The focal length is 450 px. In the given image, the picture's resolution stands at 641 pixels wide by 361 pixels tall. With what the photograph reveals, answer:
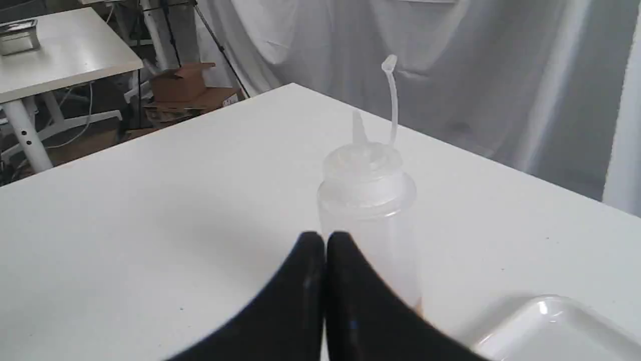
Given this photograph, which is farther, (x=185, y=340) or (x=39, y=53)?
(x=39, y=53)

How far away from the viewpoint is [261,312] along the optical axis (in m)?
0.076

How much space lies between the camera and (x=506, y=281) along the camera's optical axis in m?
0.427

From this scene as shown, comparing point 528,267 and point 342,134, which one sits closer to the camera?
point 528,267

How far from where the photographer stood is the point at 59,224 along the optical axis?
22.05 inches

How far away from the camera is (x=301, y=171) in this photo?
25.14 inches

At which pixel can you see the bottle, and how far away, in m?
(368, 200), 0.290 m

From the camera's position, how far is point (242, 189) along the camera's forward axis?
60.5cm

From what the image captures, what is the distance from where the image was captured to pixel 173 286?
0.451 meters

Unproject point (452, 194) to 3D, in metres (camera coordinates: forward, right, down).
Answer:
(0.561, 0.162, 0.032)

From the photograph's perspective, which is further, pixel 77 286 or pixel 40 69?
pixel 40 69

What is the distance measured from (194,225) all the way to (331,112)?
0.372 metres

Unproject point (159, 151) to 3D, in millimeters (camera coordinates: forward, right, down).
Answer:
(724, -262, -29)

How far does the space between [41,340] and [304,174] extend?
35.2cm

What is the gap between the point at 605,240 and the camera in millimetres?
467

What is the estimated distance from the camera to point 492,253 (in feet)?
1.516

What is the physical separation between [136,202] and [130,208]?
0.63 inches

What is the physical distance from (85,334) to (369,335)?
1.366 feet
